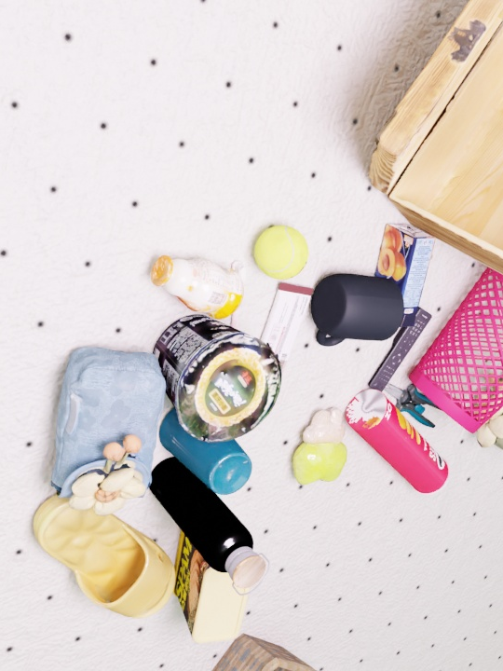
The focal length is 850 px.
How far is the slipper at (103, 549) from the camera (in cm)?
108.1
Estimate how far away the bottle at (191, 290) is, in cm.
98.2
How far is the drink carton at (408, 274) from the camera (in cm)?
115.0
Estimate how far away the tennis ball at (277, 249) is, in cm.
102.7
